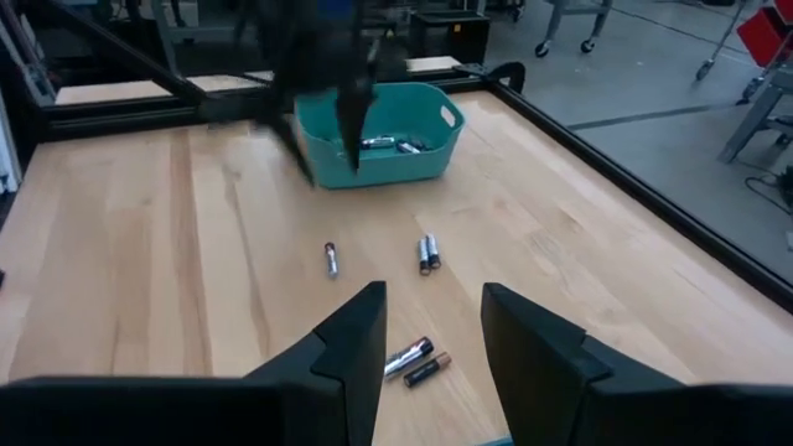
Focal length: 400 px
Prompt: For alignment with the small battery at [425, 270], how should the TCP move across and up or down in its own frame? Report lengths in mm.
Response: right: 15 and down: 130

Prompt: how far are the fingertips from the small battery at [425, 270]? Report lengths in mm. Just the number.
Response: 299

